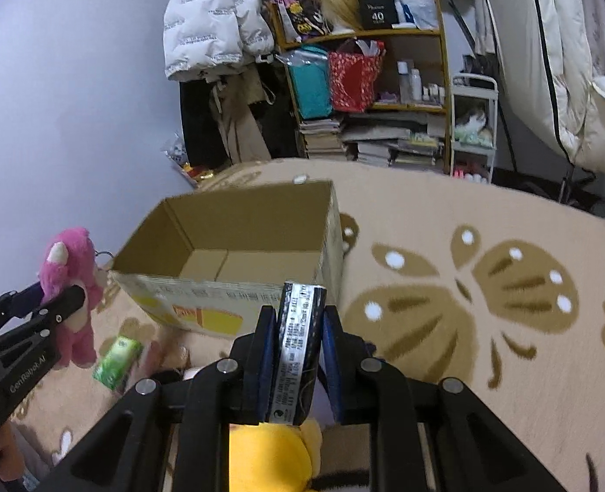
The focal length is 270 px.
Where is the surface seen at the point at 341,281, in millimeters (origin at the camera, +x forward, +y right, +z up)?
(323, 48, -43)

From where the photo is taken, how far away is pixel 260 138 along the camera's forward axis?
1.202 m

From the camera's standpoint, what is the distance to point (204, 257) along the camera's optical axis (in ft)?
1.315

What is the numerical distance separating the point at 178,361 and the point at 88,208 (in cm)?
110.5

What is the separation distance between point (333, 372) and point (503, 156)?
1461 mm

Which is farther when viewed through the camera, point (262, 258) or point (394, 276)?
point (262, 258)

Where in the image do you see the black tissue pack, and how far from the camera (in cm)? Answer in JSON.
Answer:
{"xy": [299, 340], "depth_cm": 10.5}

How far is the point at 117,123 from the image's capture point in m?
0.943

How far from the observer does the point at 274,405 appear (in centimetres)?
9.4

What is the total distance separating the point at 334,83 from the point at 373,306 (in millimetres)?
962

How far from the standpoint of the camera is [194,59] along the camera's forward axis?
2.399 feet

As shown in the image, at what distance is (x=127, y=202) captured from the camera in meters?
1.113

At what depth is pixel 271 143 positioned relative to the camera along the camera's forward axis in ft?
4.229

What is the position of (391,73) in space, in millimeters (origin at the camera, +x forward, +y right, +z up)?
(972, 398, 762)

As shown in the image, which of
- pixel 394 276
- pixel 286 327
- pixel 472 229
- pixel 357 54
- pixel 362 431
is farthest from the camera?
pixel 357 54

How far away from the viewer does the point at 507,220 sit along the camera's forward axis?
1.125ft

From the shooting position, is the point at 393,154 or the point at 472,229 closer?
the point at 472,229

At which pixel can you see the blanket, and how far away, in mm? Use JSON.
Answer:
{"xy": [496, 217], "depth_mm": 355}

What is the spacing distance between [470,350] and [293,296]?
0.721ft
